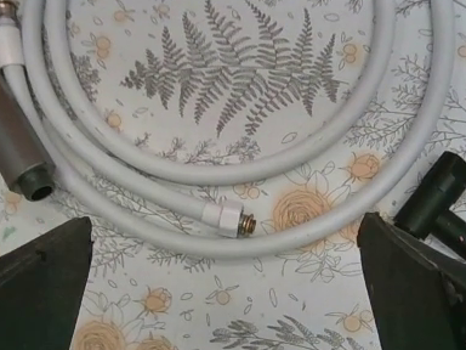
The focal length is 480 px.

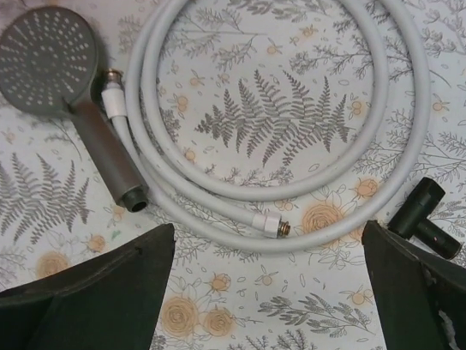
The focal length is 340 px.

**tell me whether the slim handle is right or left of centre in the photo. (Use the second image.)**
Left

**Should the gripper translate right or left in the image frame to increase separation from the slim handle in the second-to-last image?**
Right

